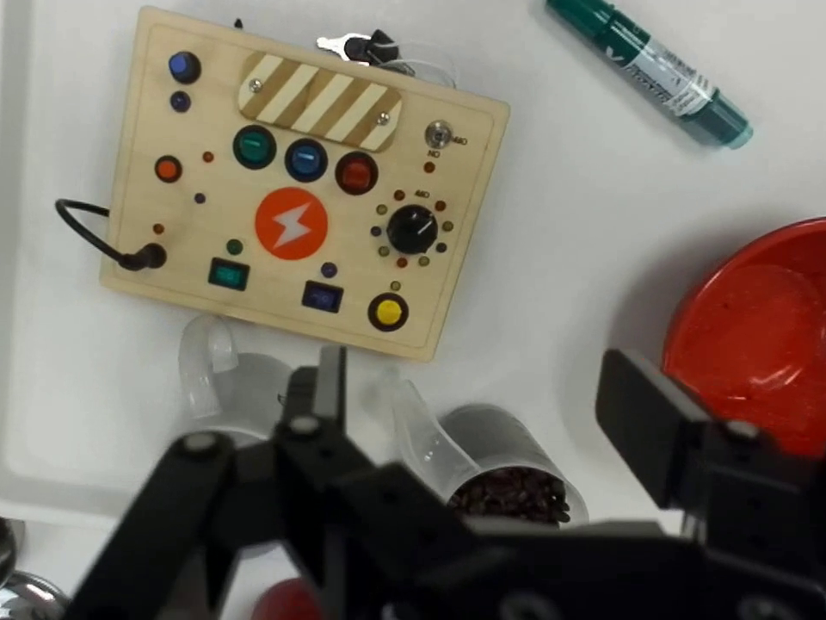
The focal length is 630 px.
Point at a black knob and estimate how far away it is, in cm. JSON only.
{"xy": [410, 229], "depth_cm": 33.2}
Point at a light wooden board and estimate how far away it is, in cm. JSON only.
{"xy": [162, 132], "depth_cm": 33.0}
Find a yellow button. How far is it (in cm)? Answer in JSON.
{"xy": [387, 313], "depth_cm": 35.4}
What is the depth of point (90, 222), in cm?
36.9
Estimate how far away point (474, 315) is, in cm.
38.6
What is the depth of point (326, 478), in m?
0.105
